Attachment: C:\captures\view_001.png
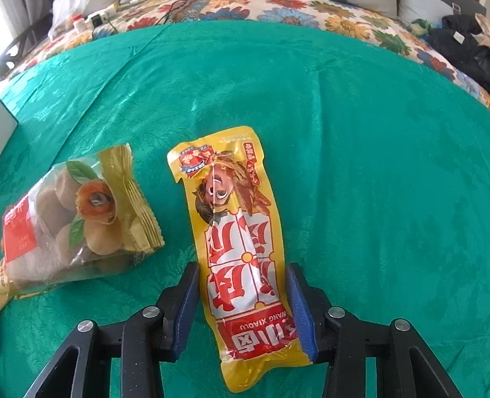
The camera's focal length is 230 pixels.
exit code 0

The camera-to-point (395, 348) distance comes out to 0.05 meters.
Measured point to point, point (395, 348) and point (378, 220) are 0.09 meters apart.
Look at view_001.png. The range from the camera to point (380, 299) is 0.11 meters.
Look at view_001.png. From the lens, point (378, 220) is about 0.13 meters away.
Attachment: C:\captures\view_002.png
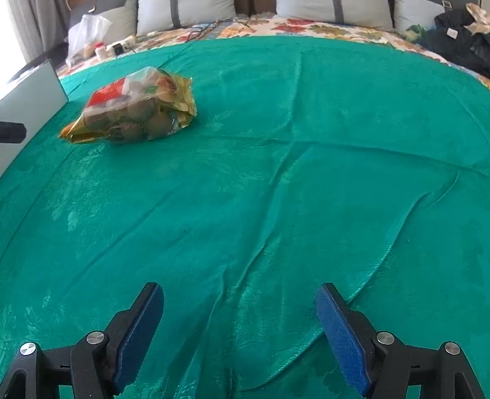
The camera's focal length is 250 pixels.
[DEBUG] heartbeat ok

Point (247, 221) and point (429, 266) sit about 0.12 meters from each other.
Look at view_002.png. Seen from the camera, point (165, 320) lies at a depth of 0.12 meters.
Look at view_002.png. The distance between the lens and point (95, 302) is 0.12 meters.
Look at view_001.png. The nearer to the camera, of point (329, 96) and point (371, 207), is point (371, 207).
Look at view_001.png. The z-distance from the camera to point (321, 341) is 0.06 meters.
